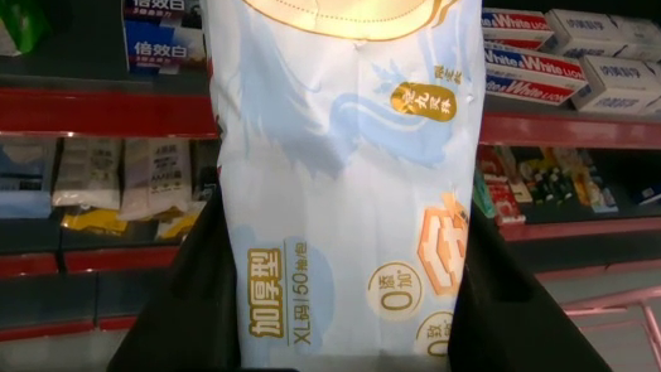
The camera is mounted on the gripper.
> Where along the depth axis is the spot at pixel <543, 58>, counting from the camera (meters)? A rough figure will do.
0.48 m
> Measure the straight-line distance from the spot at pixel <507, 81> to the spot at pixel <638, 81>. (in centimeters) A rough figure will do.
20 cm
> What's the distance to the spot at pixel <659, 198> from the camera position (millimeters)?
1078 mm
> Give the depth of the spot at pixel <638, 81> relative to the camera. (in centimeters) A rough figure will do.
54 cm
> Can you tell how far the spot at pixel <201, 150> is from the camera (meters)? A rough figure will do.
0.70 m
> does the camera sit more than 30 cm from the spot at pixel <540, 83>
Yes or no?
yes
